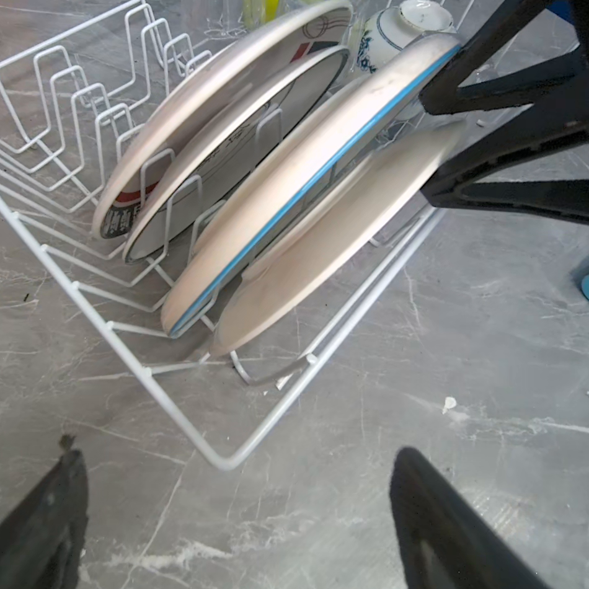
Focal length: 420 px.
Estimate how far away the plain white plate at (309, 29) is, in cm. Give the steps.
Actual size ≈ 15.1 cm
Opposite edges: (95, 210), (326, 2)
Size in the image = √((326 - 95)² + (210 - 2)²) = 311 px
Distance from the camera = focal length · actual size / size in the image = 420 · 15.1 / 311 = 20.4 cm
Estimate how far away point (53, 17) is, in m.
0.47
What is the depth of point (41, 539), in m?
0.07
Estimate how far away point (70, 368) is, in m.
0.28
